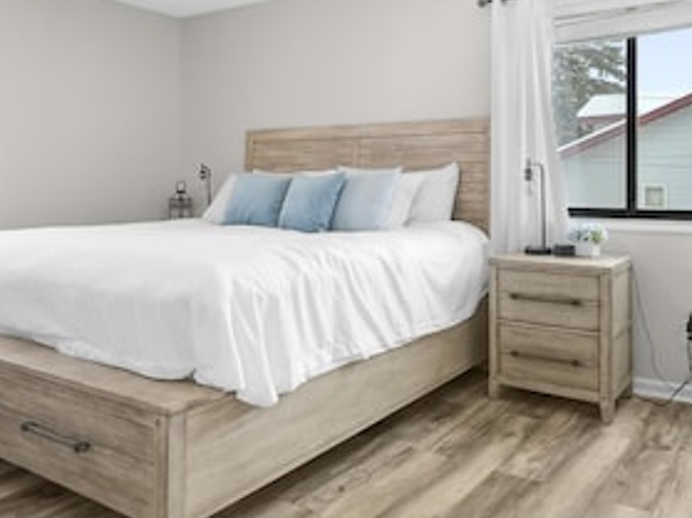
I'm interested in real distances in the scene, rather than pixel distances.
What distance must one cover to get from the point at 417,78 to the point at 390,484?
2450mm

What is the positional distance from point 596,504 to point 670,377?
51.0 inches

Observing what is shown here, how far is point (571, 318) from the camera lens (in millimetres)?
2932

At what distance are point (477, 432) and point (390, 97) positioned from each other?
2149mm

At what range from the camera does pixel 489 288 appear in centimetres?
326

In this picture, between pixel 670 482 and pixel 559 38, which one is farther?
pixel 559 38

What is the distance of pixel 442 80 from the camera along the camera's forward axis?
381 cm

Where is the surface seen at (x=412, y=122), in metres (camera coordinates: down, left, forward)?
(-0.86, -0.43, 3.94)

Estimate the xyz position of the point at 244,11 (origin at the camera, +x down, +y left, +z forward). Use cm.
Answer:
(-186, 74, 473)

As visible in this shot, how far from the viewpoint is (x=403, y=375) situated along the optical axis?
2.83 metres

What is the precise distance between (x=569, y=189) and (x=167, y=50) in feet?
10.8

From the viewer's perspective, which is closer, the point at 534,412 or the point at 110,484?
the point at 110,484

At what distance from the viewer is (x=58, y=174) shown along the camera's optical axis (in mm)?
4440

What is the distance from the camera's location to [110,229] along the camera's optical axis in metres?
3.24

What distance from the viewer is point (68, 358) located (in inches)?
89.9

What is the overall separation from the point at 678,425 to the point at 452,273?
46.0 inches

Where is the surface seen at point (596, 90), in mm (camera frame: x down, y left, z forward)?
(-921, -1365, 3356)

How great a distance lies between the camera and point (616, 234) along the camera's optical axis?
131 inches

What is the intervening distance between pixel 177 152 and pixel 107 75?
82 centimetres

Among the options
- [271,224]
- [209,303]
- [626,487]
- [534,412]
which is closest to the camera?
[209,303]

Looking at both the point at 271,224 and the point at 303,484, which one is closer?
the point at 303,484

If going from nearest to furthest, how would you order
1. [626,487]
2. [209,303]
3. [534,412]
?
[209,303]
[626,487]
[534,412]

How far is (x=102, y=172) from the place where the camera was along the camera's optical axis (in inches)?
185
